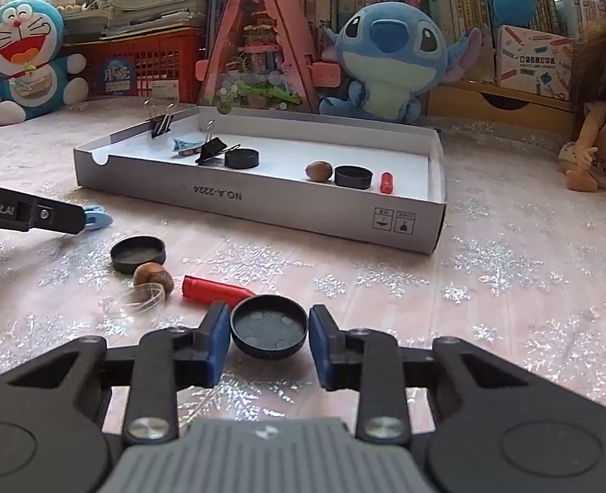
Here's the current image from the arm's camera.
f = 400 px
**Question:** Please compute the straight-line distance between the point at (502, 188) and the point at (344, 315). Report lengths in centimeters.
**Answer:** 27

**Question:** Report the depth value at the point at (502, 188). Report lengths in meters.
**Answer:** 0.37

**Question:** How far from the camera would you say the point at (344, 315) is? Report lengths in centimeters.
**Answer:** 20

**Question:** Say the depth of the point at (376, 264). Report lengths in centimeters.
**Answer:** 24

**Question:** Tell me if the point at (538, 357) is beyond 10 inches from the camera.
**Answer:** no

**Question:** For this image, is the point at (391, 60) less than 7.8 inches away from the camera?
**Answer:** no

